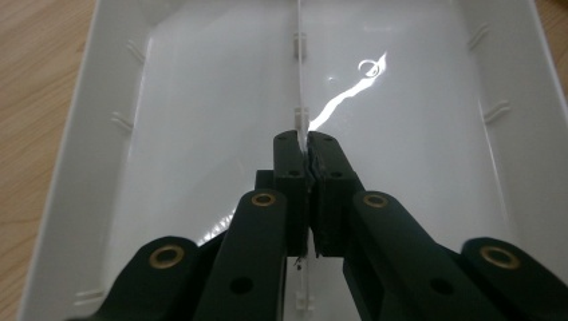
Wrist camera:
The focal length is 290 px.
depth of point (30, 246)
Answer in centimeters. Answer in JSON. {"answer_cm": 12.7}
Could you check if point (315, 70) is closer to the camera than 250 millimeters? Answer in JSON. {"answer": true}
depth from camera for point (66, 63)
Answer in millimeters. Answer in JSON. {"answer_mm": 155}
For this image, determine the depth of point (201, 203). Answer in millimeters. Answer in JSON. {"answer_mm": 127}
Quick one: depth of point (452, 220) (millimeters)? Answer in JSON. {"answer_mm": 119}
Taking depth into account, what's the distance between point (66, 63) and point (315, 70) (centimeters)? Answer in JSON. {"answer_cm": 13.3}
